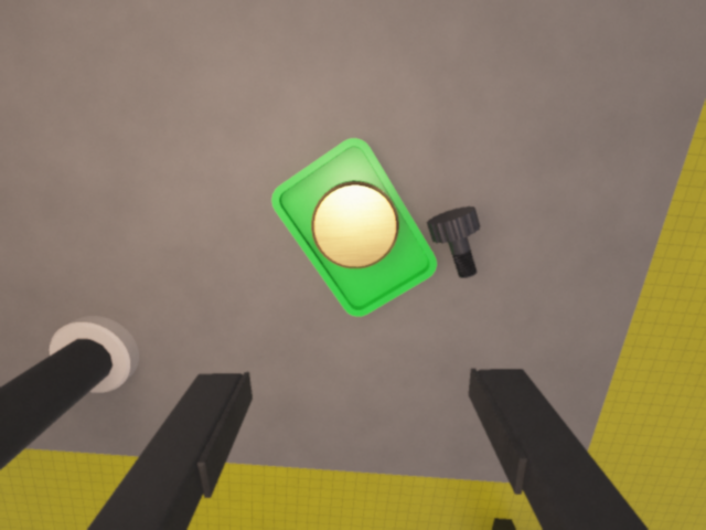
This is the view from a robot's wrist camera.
How far apart are the tray seen at (362, 283) and the bolt seen at (456, 232) in real space, point to point?
The distance separating the tray seen at (362, 283) and the bolt seen at (456, 232) is roughly 0.116 m.
Does the gap between the lens and the tray seen at (362, 283) exceed 0.22 m? Yes or no?
Yes.
What's the depth of the bolt seen at (456, 232) in this frame?
In camera coordinates, the bolt seen at (456, 232) has a depth of 0.324 m.
does the camera sit more than 0.3 m from the spot at (282, 340)
Yes or no?
Yes.
